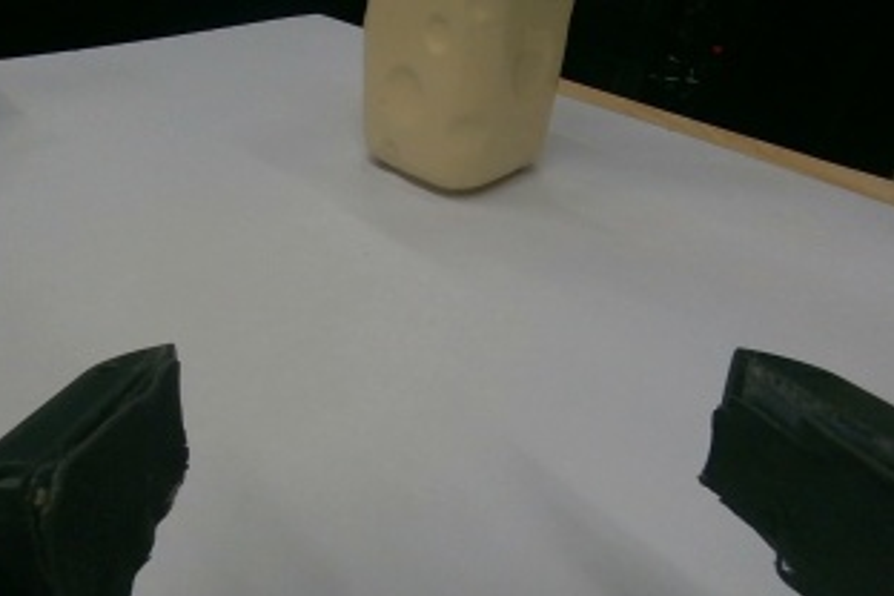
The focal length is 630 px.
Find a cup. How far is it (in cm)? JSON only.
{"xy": [465, 87], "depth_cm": 28.9}
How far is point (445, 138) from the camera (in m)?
0.31
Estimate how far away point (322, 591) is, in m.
0.16
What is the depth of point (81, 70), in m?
0.48
